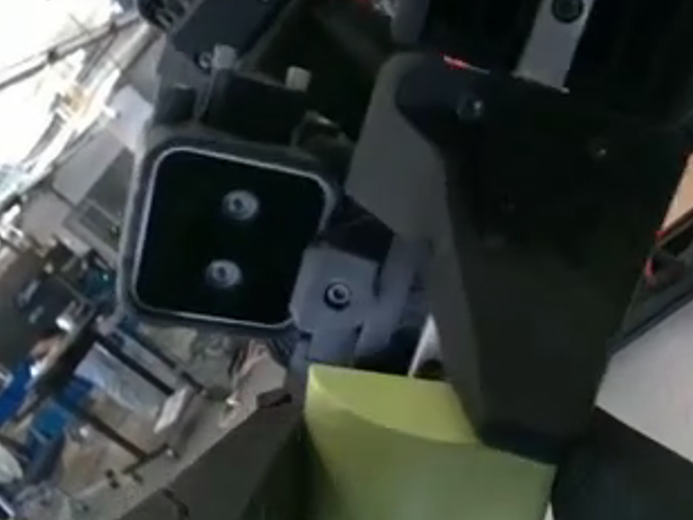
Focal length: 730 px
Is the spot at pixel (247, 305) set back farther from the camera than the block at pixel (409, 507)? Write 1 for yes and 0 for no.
1

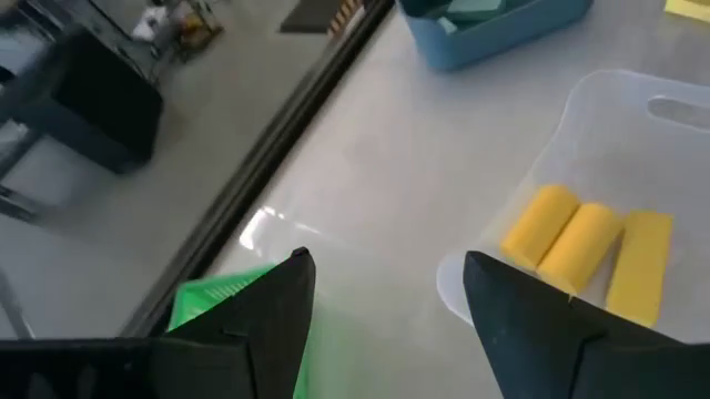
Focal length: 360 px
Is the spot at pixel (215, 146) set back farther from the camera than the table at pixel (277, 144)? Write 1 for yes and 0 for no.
1

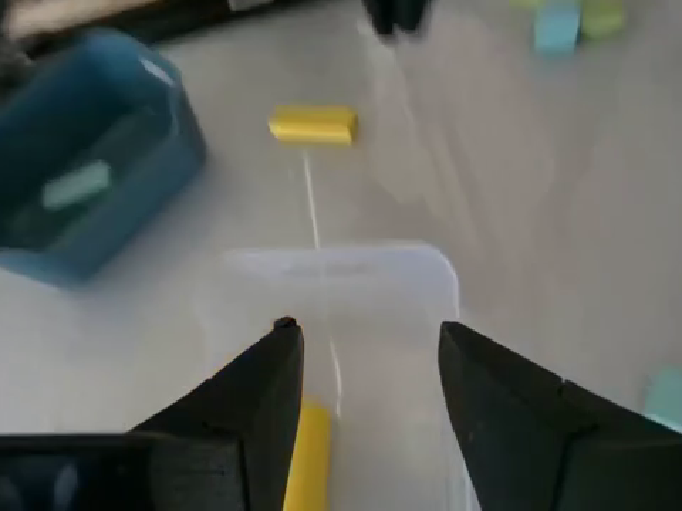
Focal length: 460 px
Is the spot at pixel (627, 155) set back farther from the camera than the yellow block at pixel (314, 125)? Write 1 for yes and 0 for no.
0

